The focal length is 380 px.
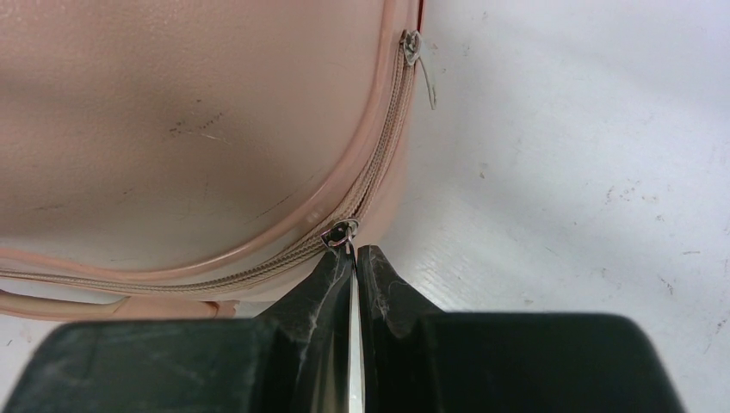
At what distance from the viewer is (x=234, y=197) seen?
0.127m

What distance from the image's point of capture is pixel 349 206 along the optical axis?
0.487 ft

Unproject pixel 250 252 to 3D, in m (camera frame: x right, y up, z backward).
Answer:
(-0.044, -0.018, -0.145)

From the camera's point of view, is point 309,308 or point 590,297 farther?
point 590,297

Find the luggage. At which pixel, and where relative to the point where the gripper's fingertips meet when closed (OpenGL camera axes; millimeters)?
(198,128), offset (-44, 41, 42)

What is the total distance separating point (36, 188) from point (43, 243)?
27 millimetres

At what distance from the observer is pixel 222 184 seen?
0.122 m

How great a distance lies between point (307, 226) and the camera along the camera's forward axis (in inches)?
5.69

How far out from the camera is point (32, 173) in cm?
10.0

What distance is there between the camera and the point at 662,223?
0.221 meters

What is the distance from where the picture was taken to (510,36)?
0.935 feet

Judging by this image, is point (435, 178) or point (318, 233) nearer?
point (318, 233)

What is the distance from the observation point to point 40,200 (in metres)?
0.106

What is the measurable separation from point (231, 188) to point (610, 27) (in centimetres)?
29.7

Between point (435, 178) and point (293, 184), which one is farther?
point (435, 178)

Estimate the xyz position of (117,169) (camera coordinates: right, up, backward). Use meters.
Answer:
(-0.071, 0.011, -0.107)

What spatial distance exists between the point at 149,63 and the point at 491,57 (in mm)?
254

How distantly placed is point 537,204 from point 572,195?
0.073 feet
